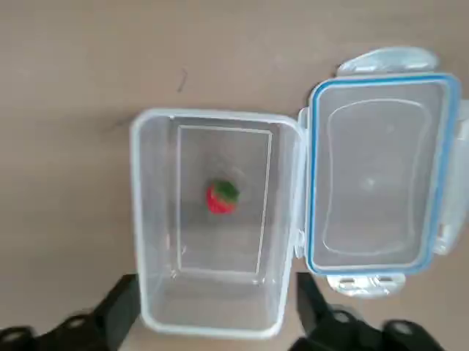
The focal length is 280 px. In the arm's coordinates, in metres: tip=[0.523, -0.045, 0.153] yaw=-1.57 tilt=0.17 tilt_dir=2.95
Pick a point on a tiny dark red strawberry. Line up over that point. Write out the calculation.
Tiny dark red strawberry: at (220, 196)
Going straight down, the gripper lands at: (231, 195)
Offset right in the image ~ -0.010 m
Offset up in the image ~ 0.000 m
Image right, in the arm's axes = (cos(yaw), sin(yaw)) = (cos(-1.57), sin(-1.57)) = (0.001, -1.000)
Image up, in the arm's axes = (-sin(yaw), cos(yaw)) = (1.000, 0.001)
Move = offset right * image right + offset up * image up = -0.010 * (0.001, -1.000) + 0.000 * (1.000, 0.001) = (0.000, 0.010) m
Target = tip + move = (0.523, -0.045) + (0.000, 0.010) = (0.523, -0.035) m
Length of the move = sqrt(0.000**2 + 0.010**2) = 0.010 m
Lined up before the move (within 0.02 m)? 0.010 < 0.02, so yes
